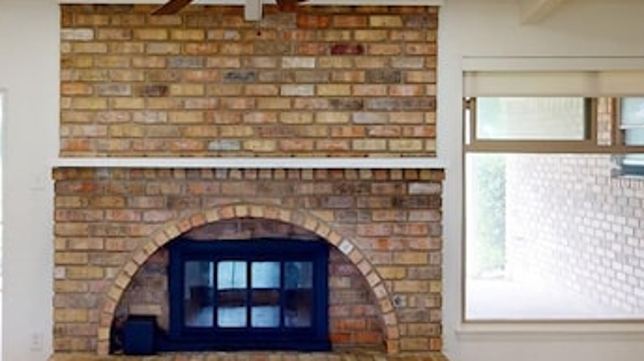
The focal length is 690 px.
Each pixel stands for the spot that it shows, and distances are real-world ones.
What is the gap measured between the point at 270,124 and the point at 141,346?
4.71 feet

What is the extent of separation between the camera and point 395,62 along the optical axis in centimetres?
395

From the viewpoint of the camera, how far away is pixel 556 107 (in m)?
4.27

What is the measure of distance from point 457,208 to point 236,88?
1481 millimetres

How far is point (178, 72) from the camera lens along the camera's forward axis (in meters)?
3.80

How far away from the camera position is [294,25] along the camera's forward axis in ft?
12.7

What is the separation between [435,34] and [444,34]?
8 cm

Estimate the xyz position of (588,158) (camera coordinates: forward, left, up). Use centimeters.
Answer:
(433, -160, 14)

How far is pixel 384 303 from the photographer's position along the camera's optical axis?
13.0 feet

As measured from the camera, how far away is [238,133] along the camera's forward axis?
3859 mm

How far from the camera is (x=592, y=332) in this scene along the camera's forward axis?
4.32 meters

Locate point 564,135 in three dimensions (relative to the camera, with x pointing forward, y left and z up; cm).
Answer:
(429, -144, 28)

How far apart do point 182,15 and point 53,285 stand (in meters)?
1.70

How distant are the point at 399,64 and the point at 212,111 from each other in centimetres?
110

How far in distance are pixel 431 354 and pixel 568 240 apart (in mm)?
1148

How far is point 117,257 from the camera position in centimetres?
380

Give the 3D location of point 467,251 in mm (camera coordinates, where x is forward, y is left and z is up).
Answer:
(4269, -858, -420)

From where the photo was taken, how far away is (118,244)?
3801mm
